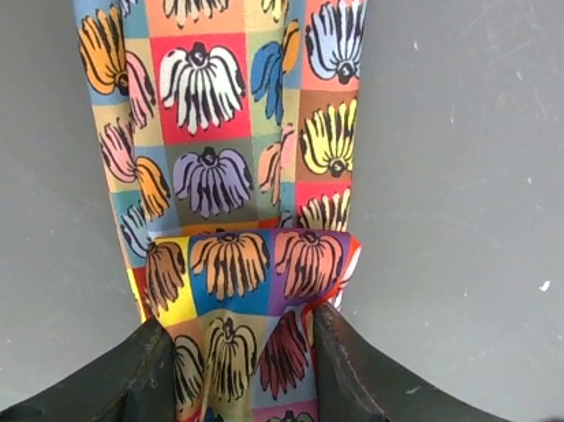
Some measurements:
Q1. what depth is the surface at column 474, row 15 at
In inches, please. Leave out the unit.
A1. 4.8

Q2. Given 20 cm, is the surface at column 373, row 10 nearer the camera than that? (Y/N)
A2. Y

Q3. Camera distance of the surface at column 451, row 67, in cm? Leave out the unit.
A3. 12.6

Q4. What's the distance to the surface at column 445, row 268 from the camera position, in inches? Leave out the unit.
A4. 5.9

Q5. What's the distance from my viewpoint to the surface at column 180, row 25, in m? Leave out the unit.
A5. 0.103

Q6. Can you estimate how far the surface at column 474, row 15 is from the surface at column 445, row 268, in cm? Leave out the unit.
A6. 6.5

